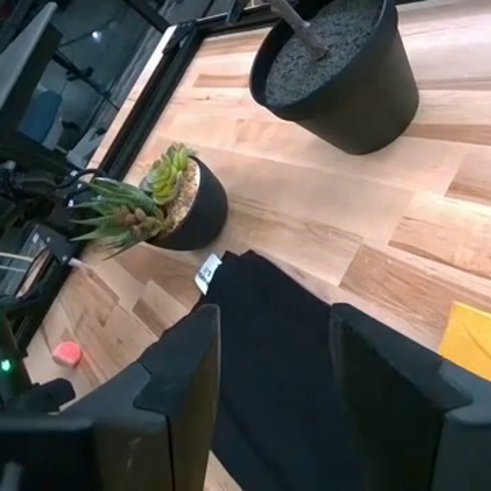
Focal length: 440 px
Could you estimate how far the small succulent at (162, 183) is from the camera in inches? Roughly is fine. Answer: Around 18 in
Measure the width of the small succulent at (162, 183) from the image. (in inches) Roughly is fine. Answer: Around 2 in
The black cloth at (283, 445) to the small succulent at (162, 183), how far in inches? Roughly is fine. Answer: Around 11 in
Quick one: depth of the black cloth at (283, 445) in inches? Roughly is fine. Answer: Around 12 in
